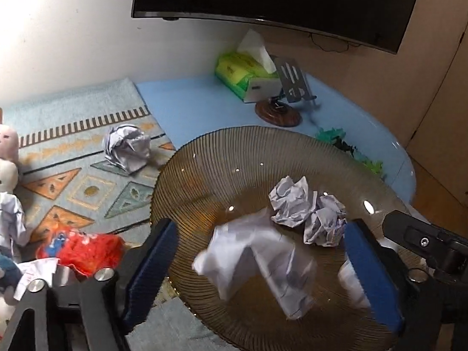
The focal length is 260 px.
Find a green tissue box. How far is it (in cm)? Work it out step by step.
Location: (247, 72)
Opposite edges: (236, 95), (258, 62)
Span in the image = √((258 − 236)² + (95 − 62)²) = 40 px
Actual span ≈ 8.2 cm
Depth = focal length × actual span / span in the image = 260 × 8.2 / 40 = 53.3 cm
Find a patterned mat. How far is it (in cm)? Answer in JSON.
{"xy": [92, 183], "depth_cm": 26.0}
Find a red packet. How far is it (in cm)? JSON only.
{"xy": [86, 249], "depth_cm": 17.8}
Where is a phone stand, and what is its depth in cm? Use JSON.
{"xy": [288, 94], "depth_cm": 44.5}
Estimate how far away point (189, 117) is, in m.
0.418
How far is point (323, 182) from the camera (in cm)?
31.9
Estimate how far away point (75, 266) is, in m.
0.166
